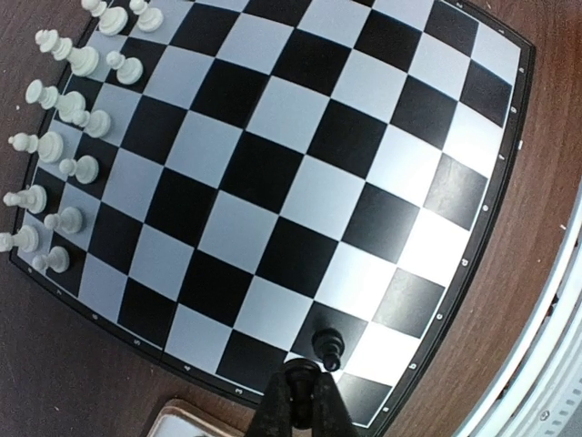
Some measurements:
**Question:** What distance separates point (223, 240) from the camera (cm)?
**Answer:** 14.7cm, roughly.

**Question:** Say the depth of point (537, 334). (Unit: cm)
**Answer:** I'd say 16.7cm.

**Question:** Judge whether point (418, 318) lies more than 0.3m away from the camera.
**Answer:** no

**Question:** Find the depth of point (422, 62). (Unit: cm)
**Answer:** Around 13.9cm.

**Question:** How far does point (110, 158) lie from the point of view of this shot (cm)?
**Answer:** I'd say 14.5cm.

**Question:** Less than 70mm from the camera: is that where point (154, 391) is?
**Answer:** no

